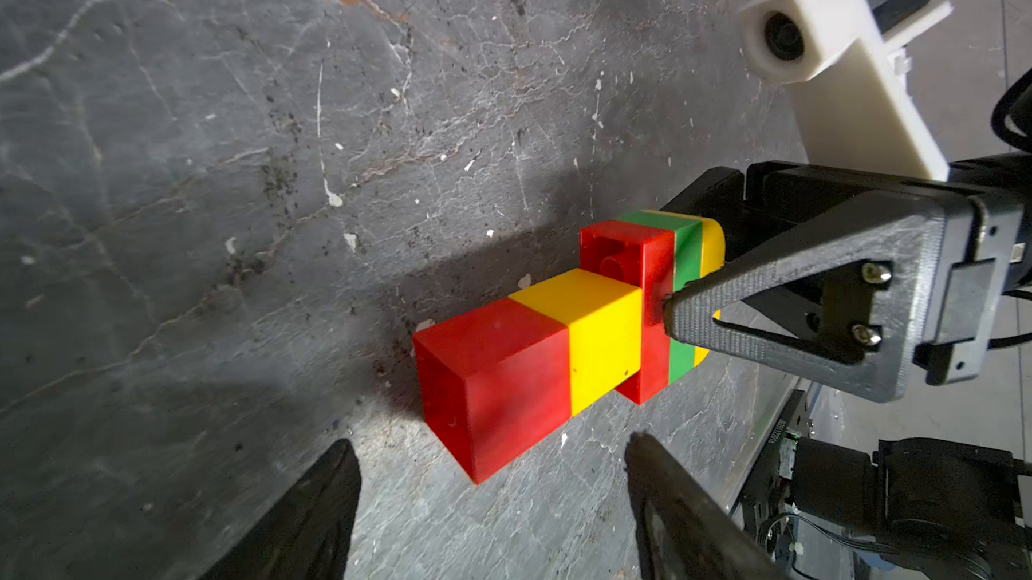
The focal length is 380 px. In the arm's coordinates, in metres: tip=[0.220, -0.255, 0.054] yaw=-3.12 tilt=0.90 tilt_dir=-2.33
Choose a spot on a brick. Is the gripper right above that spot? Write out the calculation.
Brick: pixel (493, 355)
Going straight down, the gripper lands at: (459, 448)
Gap right in the image ≈ 0.007 m
Gap up in the image ≈ 0.023 m
Image right, in the arm's axes = (cos(yaw), sin(yaw)) = (cos(-3.12), sin(-3.12)) = (-1.000, -0.022)
Image up, in the arm's axes = (-sin(yaw), cos(yaw)) = (0.022, -1.000)
Move = gap right × image right + gap up × image up = 0.007 × (-1.000, -0.022) + 0.023 × (0.022, -1.000) = (-0.006, -0.023) m
Target = tip + move = (0.220, -0.255) + (-0.006, -0.023) = (0.214, -0.278) m
Length of the move = √((-0.006)² + (-0.023)²) = 0.024 m
Lined up (within 0.02 m)? 0.024 ≥ 0.02, so no
